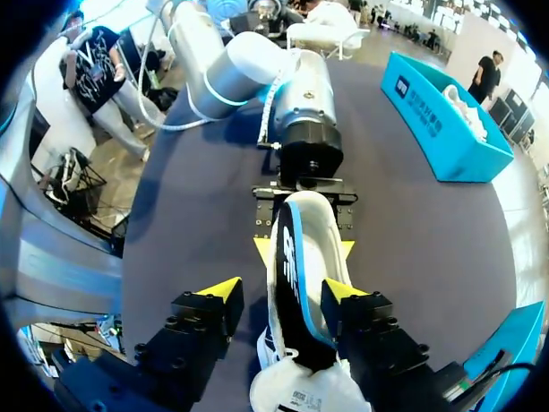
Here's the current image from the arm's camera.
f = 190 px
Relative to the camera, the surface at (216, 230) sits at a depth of 27.6 cm.
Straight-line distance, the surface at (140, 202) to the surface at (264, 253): 28.6 cm.
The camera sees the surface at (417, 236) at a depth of 24.5 cm.
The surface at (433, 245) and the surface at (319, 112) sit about 29.0 cm from each other.
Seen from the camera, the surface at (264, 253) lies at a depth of 21.0 cm.
